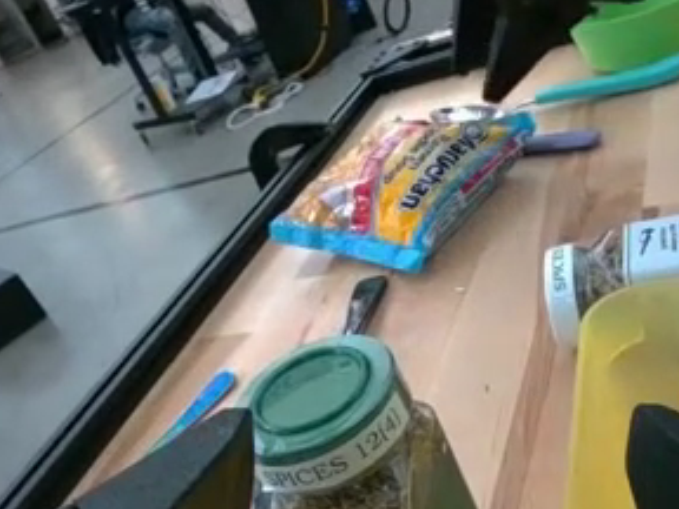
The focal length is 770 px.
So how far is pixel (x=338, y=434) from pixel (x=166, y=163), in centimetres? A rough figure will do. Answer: about 436 centimetres
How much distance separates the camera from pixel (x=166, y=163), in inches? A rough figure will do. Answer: about 173 inches
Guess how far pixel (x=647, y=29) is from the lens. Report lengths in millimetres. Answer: about 545 millimetres
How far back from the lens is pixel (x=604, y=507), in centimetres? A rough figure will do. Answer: about 20 centimetres
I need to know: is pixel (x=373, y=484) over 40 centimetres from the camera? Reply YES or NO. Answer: NO
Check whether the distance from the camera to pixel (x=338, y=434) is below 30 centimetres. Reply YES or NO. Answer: YES
